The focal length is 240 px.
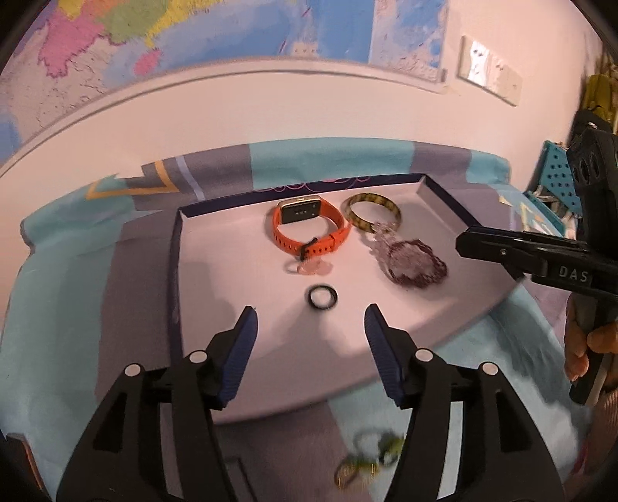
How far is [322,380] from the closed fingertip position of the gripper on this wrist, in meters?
0.049

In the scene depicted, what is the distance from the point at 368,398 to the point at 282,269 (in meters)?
0.119

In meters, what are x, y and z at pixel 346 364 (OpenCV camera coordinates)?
(0.024, 0.076, 0.142)

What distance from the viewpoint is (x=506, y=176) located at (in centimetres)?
43.6

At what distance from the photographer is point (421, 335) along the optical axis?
0.158 meters

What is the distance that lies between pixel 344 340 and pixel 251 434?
9.0 centimetres

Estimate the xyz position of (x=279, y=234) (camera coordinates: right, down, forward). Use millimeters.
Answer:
(-25, -13, 198)

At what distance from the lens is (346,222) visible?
0.220m

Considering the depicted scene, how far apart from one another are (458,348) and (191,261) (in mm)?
237

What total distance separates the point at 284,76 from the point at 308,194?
154mm

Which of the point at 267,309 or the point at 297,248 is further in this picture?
the point at 297,248

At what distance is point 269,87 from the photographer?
233 millimetres

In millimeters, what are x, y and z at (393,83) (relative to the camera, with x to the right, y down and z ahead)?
(119, -240, 265)

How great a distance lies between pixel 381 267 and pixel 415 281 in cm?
3.3

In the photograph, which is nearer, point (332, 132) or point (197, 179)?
point (197, 179)

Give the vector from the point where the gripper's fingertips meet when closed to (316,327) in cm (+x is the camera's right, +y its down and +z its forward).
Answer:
(0.5, 2.0, 3.0)

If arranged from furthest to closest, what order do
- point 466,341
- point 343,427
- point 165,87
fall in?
point 165,87 > point 466,341 > point 343,427

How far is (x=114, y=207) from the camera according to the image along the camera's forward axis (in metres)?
0.236

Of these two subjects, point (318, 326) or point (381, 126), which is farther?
point (381, 126)

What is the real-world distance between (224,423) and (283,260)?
0.445ft

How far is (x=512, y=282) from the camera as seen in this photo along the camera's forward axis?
7.06 inches

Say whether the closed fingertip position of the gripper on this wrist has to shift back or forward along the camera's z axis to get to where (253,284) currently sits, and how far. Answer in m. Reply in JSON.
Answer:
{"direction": "forward", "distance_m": 0.051}

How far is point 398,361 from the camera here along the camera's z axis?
73mm

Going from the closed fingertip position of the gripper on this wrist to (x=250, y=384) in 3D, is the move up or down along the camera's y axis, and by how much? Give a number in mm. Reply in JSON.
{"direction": "down", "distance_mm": 50}

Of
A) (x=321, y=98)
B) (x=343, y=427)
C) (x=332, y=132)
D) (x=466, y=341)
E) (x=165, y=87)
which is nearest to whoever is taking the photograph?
(x=343, y=427)

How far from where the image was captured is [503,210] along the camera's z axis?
30.0 centimetres

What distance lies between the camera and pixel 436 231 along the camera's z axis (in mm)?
245
